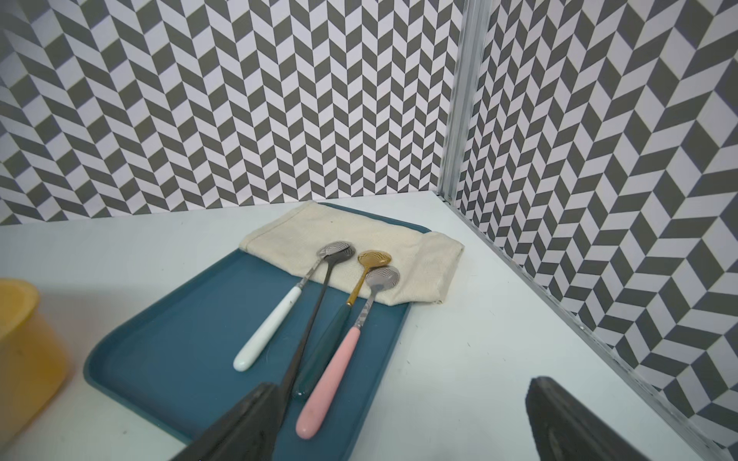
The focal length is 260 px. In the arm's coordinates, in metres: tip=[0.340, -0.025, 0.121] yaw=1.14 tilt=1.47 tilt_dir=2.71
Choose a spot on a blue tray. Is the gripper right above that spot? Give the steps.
Blue tray: at (180, 339)
Where the gripper would land: below the picture
Gap right in the picture ≈ -0.178 m
Gap up in the picture ≈ 0.095 m
Picture right, in the arm's axes = (cos(yaw), sin(yaw)) = (cos(1.14), sin(1.14)) = (0.418, 0.909)
Picture up, in the arm's axes = (-sin(yaw), cos(yaw)) = (-0.909, 0.418)
Move = gap right × picture right + gap up × picture up = -0.178 × (0.418, 0.909) + 0.095 × (-0.909, 0.418) = (-0.161, -0.122) m
New position = tip + move = (0.340, -0.025) + (-0.161, -0.122) = (0.179, -0.147) m
Length of the move = √((-0.161)² + (-0.122)²) = 0.202 m
Lined up (within 0.02 m)? 0.202 ≥ 0.02, so no
